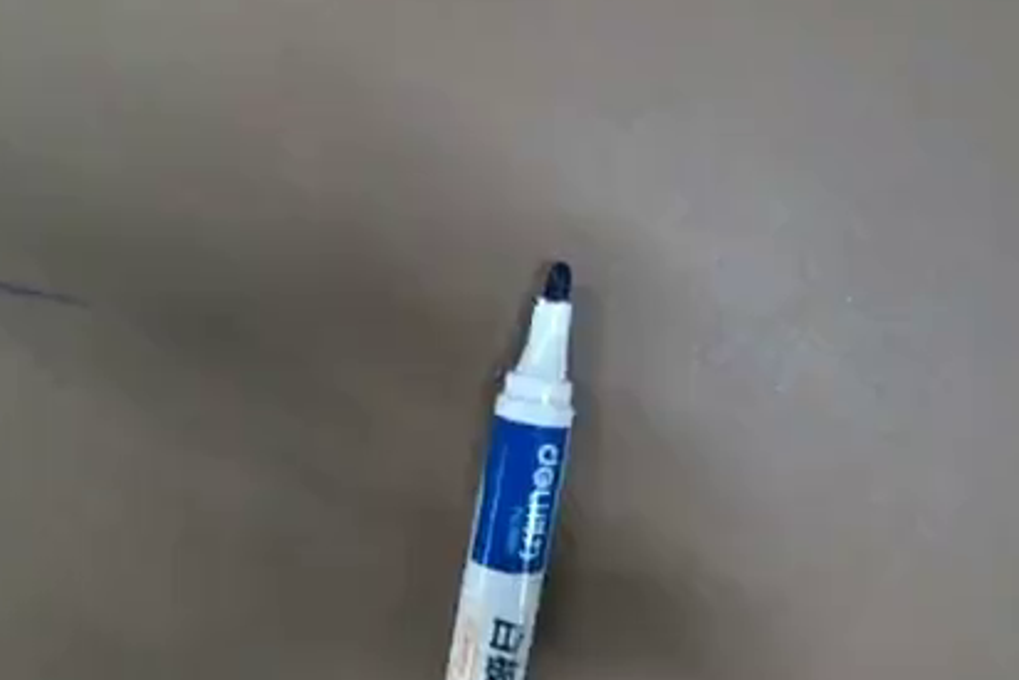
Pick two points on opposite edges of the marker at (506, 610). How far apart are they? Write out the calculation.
Physical span ≈ 1.6 cm
Edges: (458, 601), (538, 616)
Apparent span = √((538 − 458)² + (616 − 601)²) = 81 px
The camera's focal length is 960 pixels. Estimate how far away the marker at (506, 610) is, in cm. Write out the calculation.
Distance from the camera = focal length × physical span / apparent span = 960 × 1.6 / 81 = 19.0 cm
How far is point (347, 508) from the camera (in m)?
0.192
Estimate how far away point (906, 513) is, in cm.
18.8
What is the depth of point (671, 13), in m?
0.182
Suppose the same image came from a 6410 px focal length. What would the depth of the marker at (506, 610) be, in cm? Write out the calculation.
Distance from the camera = focal length × physical span / apparent span = 6410 × 1.6 / 81 = 126.6 cm
